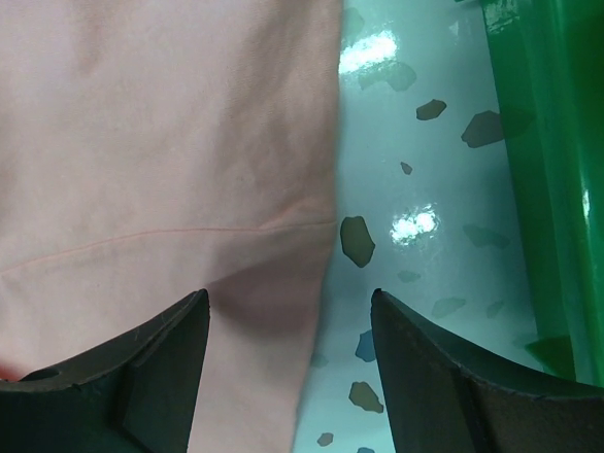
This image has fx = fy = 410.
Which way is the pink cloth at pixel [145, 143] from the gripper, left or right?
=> Left
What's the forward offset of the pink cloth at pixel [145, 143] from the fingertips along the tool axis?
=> Roughly 4.4cm
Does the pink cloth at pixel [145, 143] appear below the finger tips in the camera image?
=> No
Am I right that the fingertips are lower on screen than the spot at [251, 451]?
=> No
